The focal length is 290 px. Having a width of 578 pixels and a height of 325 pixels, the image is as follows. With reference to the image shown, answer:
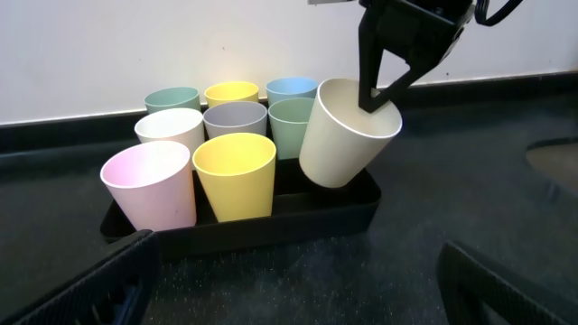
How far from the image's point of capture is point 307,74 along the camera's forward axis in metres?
0.468

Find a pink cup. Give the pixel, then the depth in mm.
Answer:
(152, 184), 231 mm

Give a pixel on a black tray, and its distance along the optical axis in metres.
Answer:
[272, 229], 0.267 metres

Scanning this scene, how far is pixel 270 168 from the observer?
0.255 meters

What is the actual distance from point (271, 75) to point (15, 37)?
0.342m

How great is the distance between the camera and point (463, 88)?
521mm

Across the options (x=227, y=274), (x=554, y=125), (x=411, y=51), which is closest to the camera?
(x=411, y=51)

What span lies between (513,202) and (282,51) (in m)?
0.355

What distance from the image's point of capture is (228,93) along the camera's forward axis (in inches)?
16.19

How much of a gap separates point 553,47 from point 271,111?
1.819ft

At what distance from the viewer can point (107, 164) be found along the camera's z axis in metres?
0.250

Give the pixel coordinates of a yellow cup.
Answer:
[237,174]

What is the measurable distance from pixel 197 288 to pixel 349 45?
398 millimetres

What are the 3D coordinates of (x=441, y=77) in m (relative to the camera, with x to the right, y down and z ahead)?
(0.280, -0.152, 0.514)

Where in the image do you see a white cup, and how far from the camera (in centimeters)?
(345,134), 22.4 centimeters

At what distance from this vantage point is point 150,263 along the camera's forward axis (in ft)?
0.308

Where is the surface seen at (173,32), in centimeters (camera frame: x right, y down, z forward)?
(-15.1, -18.3, 40.5)

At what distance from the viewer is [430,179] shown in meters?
0.361

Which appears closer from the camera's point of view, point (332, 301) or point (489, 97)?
point (332, 301)

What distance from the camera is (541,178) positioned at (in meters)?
0.356

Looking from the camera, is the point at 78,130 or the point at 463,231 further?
the point at 78,130
